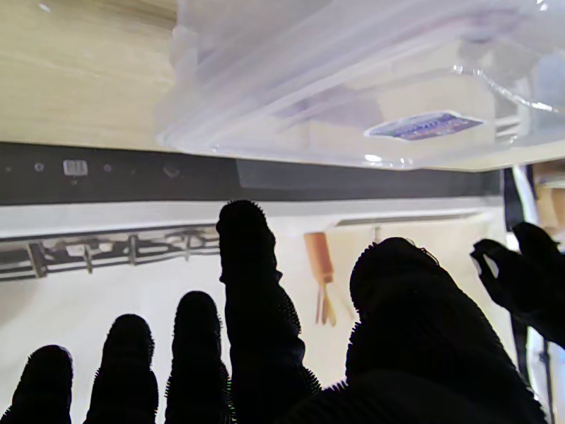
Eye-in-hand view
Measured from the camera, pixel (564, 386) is 51 inches away.
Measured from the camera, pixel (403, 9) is 3 inches away.
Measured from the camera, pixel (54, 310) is 14 inches away.
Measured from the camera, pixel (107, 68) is 9 inches away.
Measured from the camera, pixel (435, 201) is 34 inches away.
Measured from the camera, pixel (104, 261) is 16 inches away.
